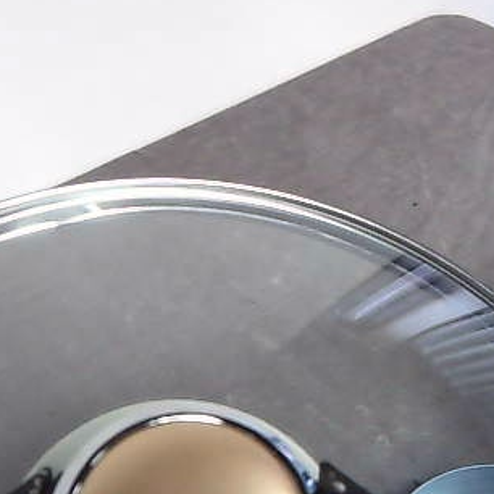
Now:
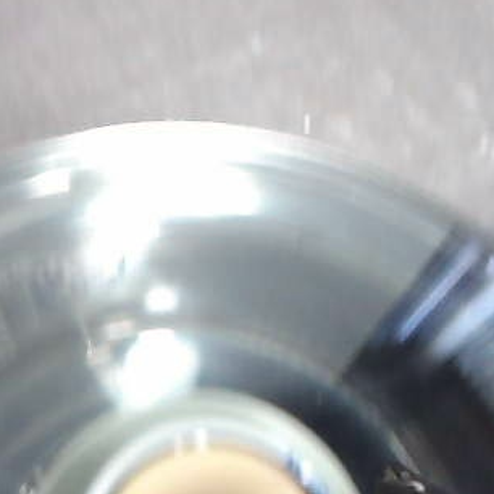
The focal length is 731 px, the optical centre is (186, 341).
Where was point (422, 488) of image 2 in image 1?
on the gripper
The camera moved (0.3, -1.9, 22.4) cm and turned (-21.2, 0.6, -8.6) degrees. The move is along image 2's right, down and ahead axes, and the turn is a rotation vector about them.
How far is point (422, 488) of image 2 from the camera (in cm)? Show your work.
In image 1: it moves with the camera, so can't triangulate
Depth by eye ~ 11.7 cm
